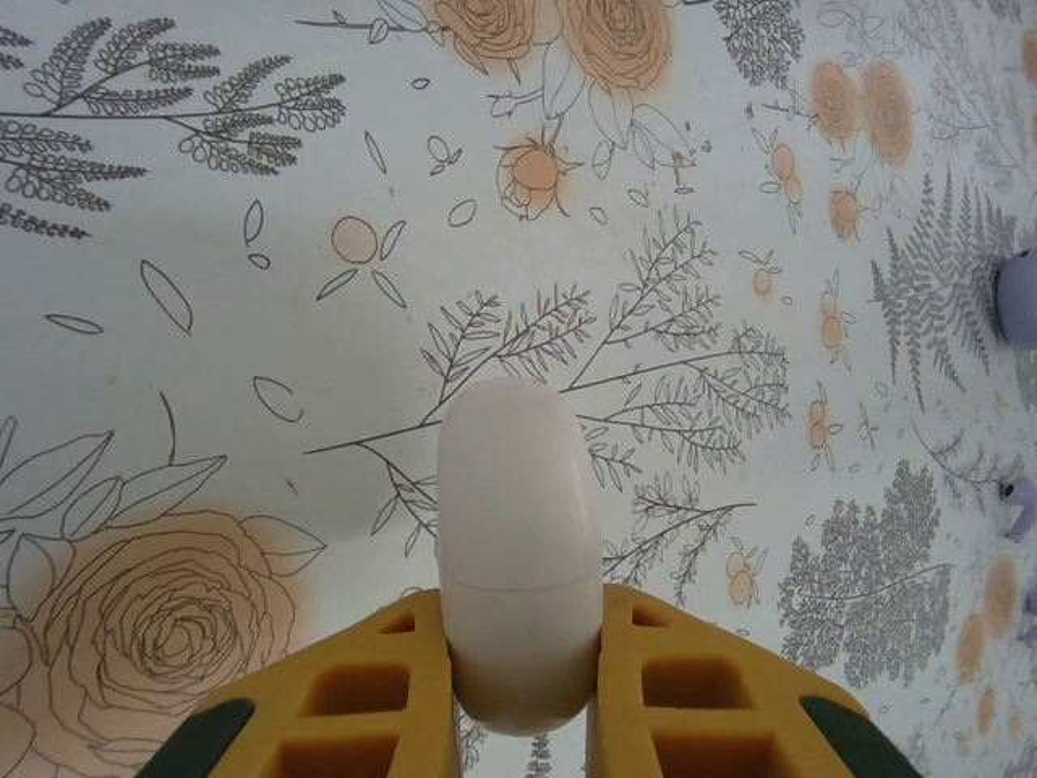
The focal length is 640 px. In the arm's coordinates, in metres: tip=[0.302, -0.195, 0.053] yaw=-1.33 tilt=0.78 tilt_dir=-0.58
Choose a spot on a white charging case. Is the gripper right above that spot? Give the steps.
White charging case: pixel (516, 534)
Spot straight below the gripper: (400, 574)
Error right in the image ≈ -0.013 m, ignoring height (the point only appears right of the landing spot because of the viewpoint)
Error up in the image ≈ 0.018 m
Image right, in the arm's axes = (cos(yaw), sin(yaw)) = (cos(-1.33), sin(-1.33)) = (0.238, -0.971)
Image up, in the arm's axes = (-sin(yaw), cos(yaw)) = (0.971, 0.238)
Move = error right × image right + error up × image up = -0.013 × (0.238, -0.971) + 0.018 × (0.971, 0.238) = (0.014, 0.017) m
New position = tip + move = (0.302, -0.195) + (0.014, 0.017) = (0.316, -0.178) m
Length of the move = √(0.014² + 0.017²) = 0.022 m
Lined up (within 0.02 m)? 0.022 ≥ 0.02, so no
